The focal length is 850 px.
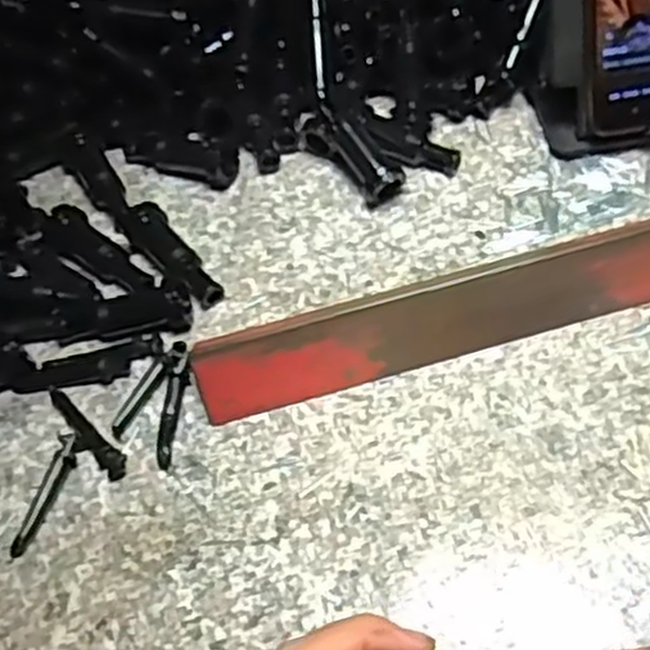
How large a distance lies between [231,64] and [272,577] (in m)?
0.31

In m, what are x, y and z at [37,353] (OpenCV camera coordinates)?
(-0.143, 0.016, 0.457)

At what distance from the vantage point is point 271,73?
53.6cm

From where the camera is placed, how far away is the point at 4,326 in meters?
0.46

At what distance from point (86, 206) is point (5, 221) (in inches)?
1.72

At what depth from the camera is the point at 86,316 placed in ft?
1.46

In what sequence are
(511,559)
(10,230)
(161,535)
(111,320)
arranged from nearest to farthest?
(511,559)
(161,535)
(111,320)
(10,230)

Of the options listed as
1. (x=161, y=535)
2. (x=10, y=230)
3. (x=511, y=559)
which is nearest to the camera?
(x=511, y=559)

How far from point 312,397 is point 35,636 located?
158 millimetres

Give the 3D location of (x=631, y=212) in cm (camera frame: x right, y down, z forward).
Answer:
(16.4, -6.1, 44.7)

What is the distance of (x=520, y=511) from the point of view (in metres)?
0.36

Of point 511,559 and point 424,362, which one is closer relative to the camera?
point 511,559

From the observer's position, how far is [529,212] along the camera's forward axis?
45.9 centimetres

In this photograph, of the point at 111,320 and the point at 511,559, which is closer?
the point at 511,559

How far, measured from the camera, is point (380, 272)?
1.481 ft

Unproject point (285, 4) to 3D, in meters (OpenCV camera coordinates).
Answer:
(-0.020, -0.182, 0.520)

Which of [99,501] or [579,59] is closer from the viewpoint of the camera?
[99,501]

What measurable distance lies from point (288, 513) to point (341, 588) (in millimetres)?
44

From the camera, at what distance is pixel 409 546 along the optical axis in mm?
359

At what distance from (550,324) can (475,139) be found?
14.1cm

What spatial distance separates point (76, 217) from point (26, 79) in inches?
4.59

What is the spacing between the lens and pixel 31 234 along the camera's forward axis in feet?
1.59

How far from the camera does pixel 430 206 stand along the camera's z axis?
1.553ft
